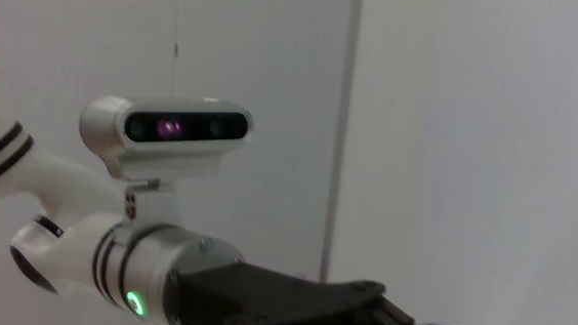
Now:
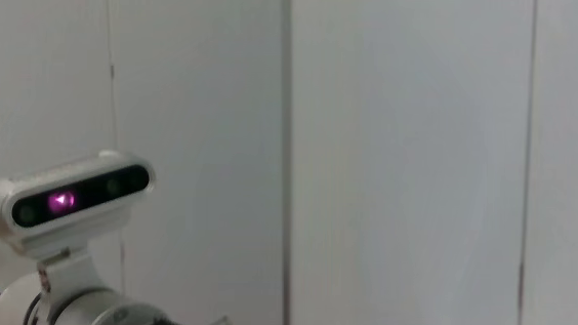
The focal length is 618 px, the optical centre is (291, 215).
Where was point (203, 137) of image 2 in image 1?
[262, 123]
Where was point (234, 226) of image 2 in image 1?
[279, 215]
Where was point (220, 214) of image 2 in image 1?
[268, 202]
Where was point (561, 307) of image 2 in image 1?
out of view
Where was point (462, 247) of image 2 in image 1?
[525, 260]
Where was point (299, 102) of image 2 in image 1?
[364, 98]
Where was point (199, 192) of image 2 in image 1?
[250, 176]
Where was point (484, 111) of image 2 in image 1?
[569, 122]
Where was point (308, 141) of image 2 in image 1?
[368, 139]
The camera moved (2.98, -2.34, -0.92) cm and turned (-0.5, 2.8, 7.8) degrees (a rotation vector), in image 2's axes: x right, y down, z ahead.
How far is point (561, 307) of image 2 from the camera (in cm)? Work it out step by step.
Match in image 1: out of view, so can't triangulate
Depth ≈ 52.4 cm
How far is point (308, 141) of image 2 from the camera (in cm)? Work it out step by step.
Match in image 1: (368, 139)
Lens distortion: small
Without the rotation = (368, 139) rotated by (0.5, -2.8, -7.8) degrees = (326, 126)
Disparity in x = 326 − 308 = 18 px
Pixels from centre = 326 − 291 = 35 px
Depth = (focal length × move right − pixels from centre × move ahead) ÷ disparity = (618 × 2.98 − 35 × (-0.92)) ÷ 18 = (1841.64 − (-32.2)) ÷ 18 = 1873.84 ÷ 18 = 104.1 cm
